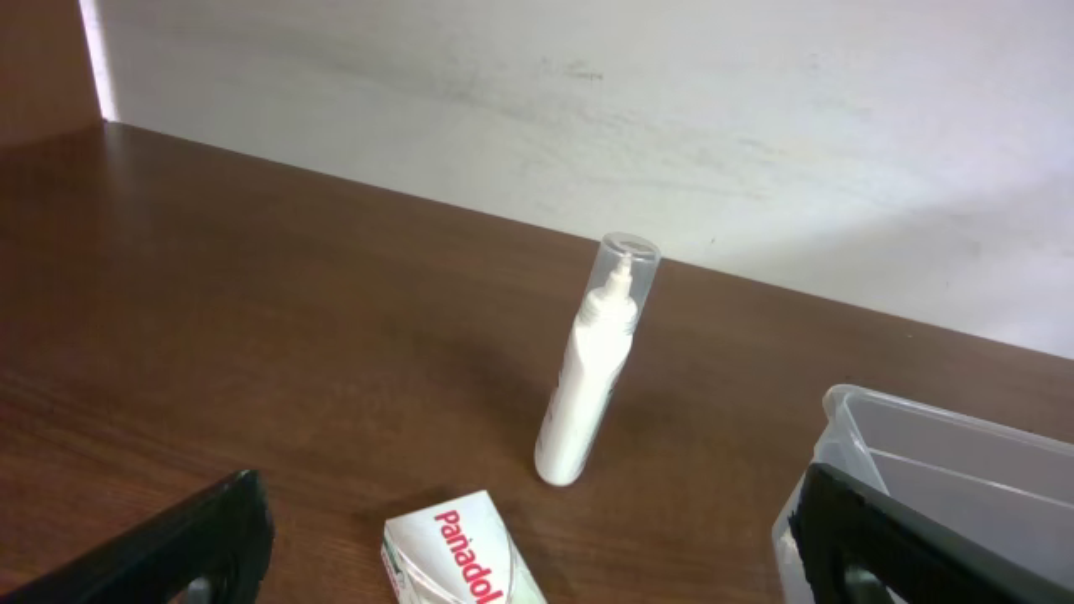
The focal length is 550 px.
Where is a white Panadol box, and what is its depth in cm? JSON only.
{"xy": [453, 559], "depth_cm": 22.8}
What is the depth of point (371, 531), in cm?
26.3
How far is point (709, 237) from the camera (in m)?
0.618
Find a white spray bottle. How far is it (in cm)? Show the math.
Pixel: (628, 257)
Edges: (566, 351), (620, 369)
Size in the image = sqrt((620 - 566)**2 + (369 - 351)**2) = 57 px
True size ~ 2.8 cm
Depth = focal length * true size / size in the image = 550 * 2.8 / 57 = 27.0 cm
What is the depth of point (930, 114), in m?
0.528
